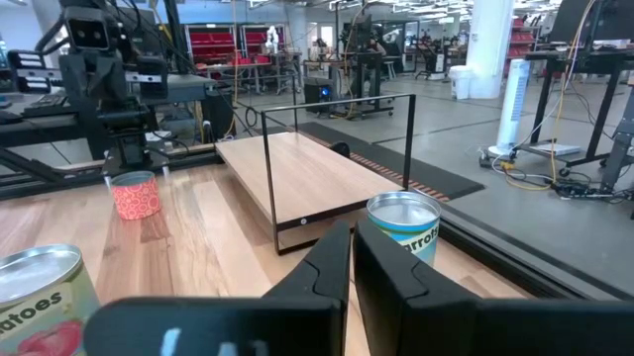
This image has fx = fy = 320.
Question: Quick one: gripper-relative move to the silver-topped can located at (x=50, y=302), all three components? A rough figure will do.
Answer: left by 20 centimetres / down by 10 centimetres / forward by 8 centimetres

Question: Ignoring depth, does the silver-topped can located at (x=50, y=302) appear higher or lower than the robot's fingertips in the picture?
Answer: lower

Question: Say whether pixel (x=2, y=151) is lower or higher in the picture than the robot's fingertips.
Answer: higher

